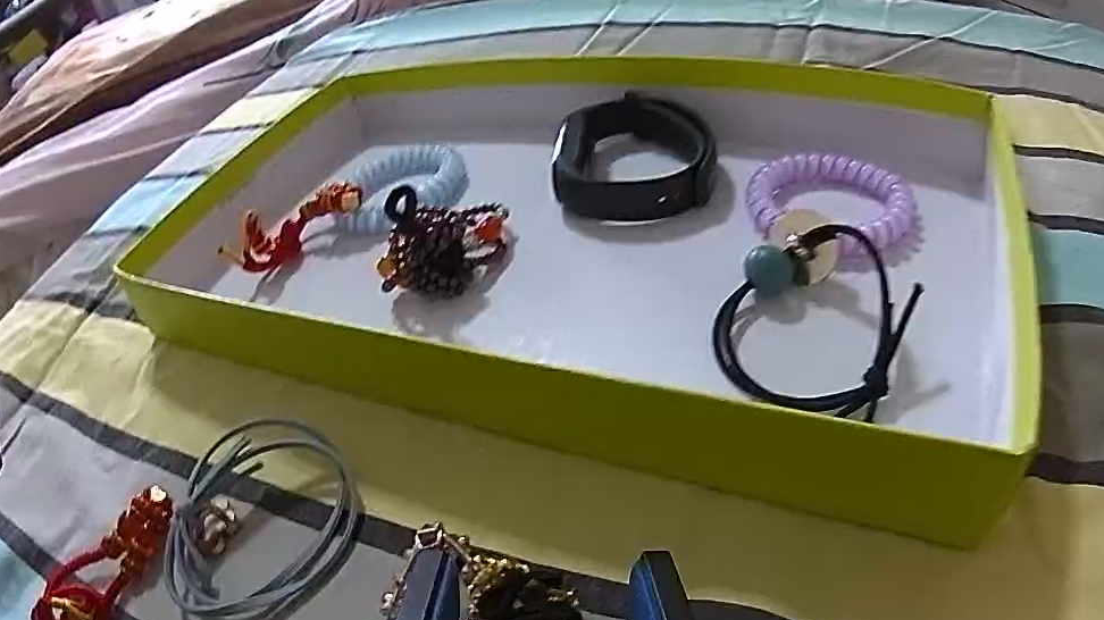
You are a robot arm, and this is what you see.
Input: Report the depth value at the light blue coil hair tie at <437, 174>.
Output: approx. 24.8 centimetres
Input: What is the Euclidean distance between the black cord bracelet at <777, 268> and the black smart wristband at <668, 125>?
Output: approx. 8.8 centimetres
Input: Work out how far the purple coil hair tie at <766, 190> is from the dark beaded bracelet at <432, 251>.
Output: approx. 10.3 centimetres
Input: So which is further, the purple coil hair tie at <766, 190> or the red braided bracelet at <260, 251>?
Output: the red braided bracelet
